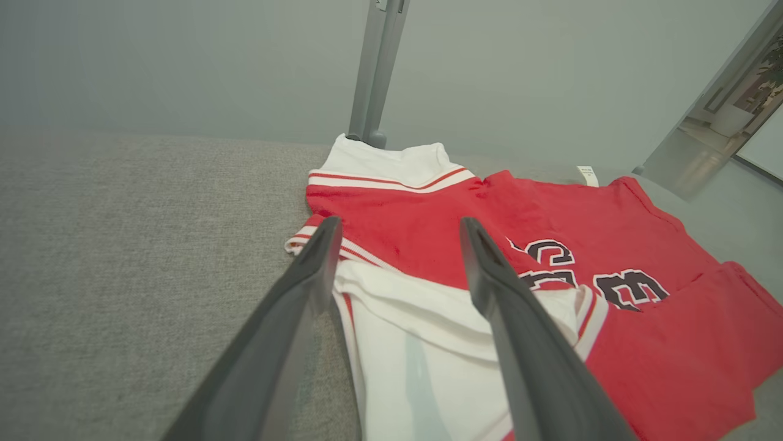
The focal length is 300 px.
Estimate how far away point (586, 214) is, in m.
0.309
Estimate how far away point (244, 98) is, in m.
0.513
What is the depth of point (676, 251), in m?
0.300
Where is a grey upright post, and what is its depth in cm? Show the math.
Position in the image: (376, 67)
Edges: (358, 68), (391, 73)
Apparent size = √((391 - 358)² + (73 - 68)²) = 33 px
True size ≈ 6.6 cm
Depth = focal length × true size / apparent size = 300 × 6.6 / 33 = 60.0 cm
